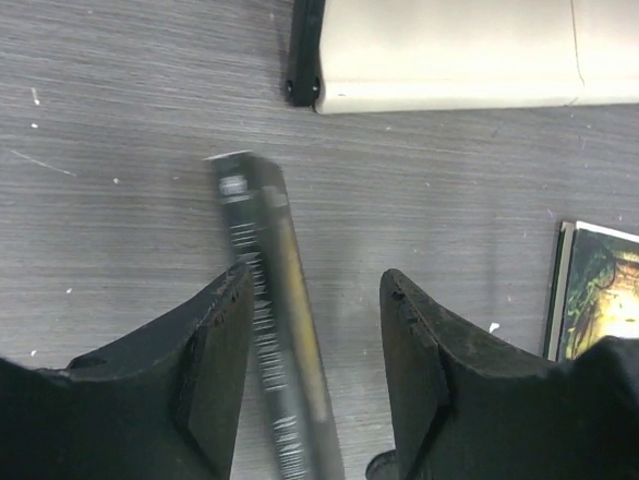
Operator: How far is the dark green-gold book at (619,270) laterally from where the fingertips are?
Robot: Relative to the jaws, the side-to-side position of the dark green-gold book at (619,270) is 27 centimetres right.
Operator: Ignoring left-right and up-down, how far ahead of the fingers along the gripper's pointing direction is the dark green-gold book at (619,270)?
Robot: The gripper's remaining advance to be level with the dark green-gold book at (619,270) is 15 centimetres.
